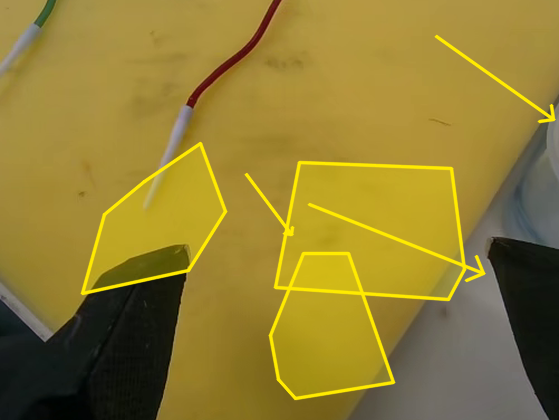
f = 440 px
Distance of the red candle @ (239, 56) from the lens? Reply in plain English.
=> 181 millimeters.
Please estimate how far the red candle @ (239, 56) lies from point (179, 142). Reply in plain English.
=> Best guess: 45 millimeters.
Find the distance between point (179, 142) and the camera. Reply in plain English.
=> Depth: 168 millimeters.
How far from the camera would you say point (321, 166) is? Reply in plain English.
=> It's roughly 159 millimeters from the lens.
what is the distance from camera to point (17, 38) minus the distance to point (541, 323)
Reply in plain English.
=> 117 millimeters behind.
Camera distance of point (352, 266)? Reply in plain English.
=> 143 millimeters.
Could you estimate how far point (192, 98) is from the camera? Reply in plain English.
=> Roughly 173 millimeters from the viewpoint.
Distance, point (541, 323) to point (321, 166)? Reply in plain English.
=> Best guess: 94 millimeters.
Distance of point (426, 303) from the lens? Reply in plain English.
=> 138 millimeters from the camera.
